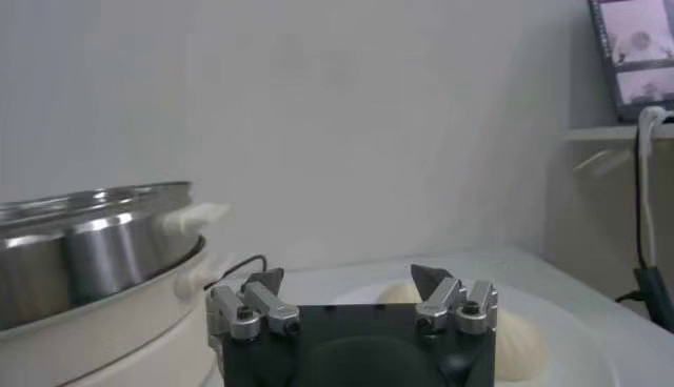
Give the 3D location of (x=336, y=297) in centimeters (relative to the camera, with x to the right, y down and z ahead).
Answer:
(-0.5, 15.6, 55.7)

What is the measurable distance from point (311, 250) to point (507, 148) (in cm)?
43.4

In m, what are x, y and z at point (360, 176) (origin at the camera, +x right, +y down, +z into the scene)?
(0.040, -0.045, 0.664)

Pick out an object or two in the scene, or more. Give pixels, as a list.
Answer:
- baozi (394, 292)
- steamer (96, 237)

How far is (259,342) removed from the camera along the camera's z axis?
0.142 meters

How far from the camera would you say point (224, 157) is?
63.5 centimetres

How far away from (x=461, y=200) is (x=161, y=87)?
1.942 ft

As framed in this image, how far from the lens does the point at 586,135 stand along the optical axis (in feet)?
1.935

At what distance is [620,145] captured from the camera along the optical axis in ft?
1.821

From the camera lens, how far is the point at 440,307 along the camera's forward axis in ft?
0.507

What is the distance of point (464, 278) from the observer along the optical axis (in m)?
0.579

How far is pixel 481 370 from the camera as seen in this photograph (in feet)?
0.415

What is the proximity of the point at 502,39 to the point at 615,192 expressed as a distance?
0.378 meters

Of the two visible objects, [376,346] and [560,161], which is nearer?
[376,346]

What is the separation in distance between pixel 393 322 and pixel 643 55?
2.412ft

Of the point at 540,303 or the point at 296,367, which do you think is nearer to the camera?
the point at 296,367

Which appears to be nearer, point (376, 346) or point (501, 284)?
point (376, 346)

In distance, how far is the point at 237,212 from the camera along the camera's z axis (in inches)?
25.96
